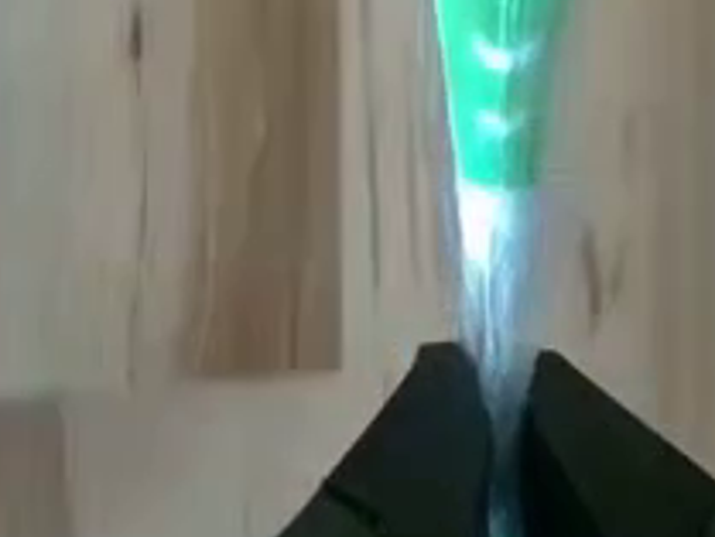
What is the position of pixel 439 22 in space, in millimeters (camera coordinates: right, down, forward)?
(10, -31, 140)

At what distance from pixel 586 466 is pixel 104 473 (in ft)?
0.221

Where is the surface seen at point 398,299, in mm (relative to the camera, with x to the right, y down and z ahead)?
(5, 4, 140)

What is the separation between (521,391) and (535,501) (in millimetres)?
13

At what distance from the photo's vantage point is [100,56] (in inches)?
4.93

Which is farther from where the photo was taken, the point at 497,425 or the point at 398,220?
the point at 398,220

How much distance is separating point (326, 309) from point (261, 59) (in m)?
0.031

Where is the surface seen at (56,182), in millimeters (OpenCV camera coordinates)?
(-34, -10, 125)

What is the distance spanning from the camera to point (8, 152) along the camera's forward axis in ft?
0.402

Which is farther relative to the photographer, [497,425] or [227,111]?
[227,111]

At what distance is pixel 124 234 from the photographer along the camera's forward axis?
128 mm

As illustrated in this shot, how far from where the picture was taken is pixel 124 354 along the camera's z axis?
0.128 m

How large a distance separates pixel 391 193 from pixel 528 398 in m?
0.051

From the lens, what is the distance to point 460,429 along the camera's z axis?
3.40 inches

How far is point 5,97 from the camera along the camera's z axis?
122mm

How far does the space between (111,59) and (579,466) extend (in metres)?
0.074

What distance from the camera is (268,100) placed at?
13.2cm

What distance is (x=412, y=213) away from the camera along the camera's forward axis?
140mm

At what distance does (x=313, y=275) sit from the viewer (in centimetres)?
13.6
